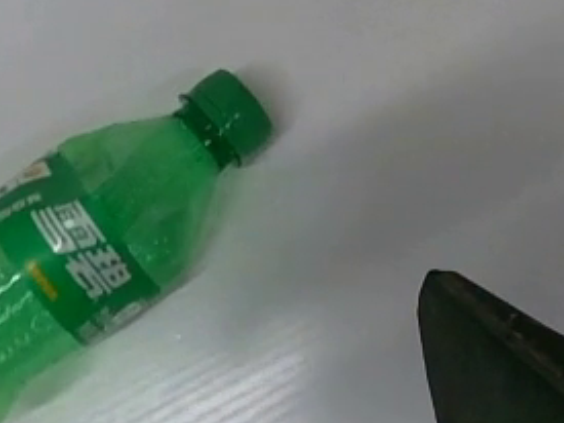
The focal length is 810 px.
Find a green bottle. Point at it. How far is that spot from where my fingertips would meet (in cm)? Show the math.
Where the fingertips would meet: pixel (196, 284), depth ~ 14.9 cm
Green bottle: pixel (81, 243), depth ~ 24.2 cm
Ahead = object depth - fingertip depth = 24.2 - 14.9 = 9.3 cm
Right of the fingertips ~ -3.8 cm
Down from the fingertips ~ -0.2 cm
Straight-line distance = sqrt(ahead**2 + right**2 + down**2) = sqrt(9.3**2 + (-3.8)**2 + (-0.2)**2) = 10.0 cm
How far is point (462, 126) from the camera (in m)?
0.278
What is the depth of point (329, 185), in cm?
28.6
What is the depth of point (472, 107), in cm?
27.8
